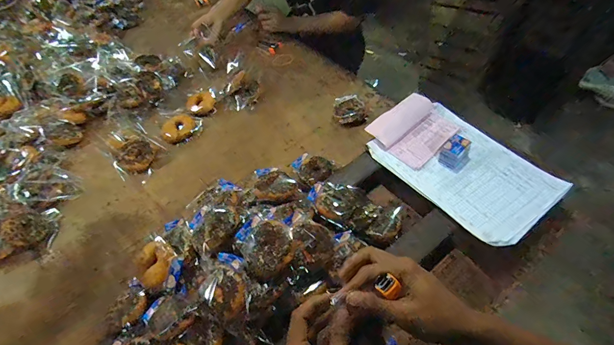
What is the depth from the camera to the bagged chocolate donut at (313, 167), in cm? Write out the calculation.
Opposite edges: (298, 180), (332, 161)
Real size parallel to the image plane ≈ 8.9 cm
Size in pixels = sqrt((332 - 298)^2 + (180 - 161)^2) = 39 px
Focal length ≈ 340 px
Distance = focal length * real size / size in pixels = 340 * 8.9 / 39 = 77.6 cm
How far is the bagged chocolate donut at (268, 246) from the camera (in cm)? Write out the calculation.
Opposite edges: (286, 225), (251, 275)
Real size parallel to the image plane ≈ 10.2 cm
Size in pixels = sqrt((286 - 251)^2 + (275 - 225)^2) = 61 px
Distance = focal length * real size / size in pixels = 340 * 10.2 / 61 = 56.9 cm
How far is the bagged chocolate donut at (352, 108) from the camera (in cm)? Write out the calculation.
Opposite edges: (333, 112), (367, 112)
Real size parallel to the image plane ≈ 9.0 cm
Size in pixels = 367 - 333 = 34 px
Distance = focal length * real size / size in pixels = 340 * 9.0 / 34 = 90.0 cm
